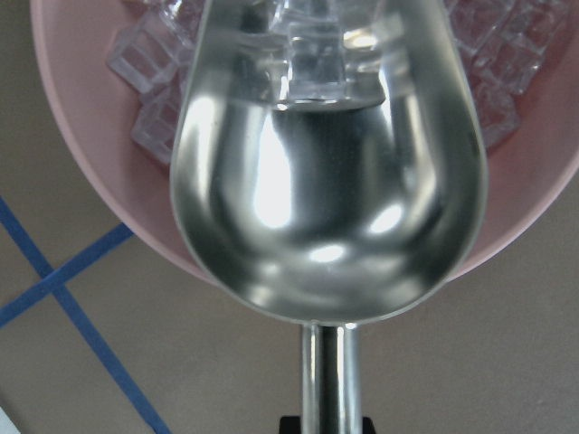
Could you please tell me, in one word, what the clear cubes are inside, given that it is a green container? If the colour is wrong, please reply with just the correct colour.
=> Pink
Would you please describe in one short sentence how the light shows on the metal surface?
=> Bright, whitish reflections show on the shiny metal surface.
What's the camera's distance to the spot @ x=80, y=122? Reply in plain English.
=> Measured from the camera, the spot @ x=80, y=122 is 15.6 cm away.
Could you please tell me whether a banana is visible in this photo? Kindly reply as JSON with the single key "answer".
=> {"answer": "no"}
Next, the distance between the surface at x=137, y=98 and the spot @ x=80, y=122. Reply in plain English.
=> The distance of the surface at x=137, y=98 from the spot @ x=80, y=122 is about 3.7 cm.
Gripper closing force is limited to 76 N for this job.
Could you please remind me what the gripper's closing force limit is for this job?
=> The gripper's closing force limit is 76 N.
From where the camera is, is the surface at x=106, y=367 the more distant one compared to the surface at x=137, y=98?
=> Yep.
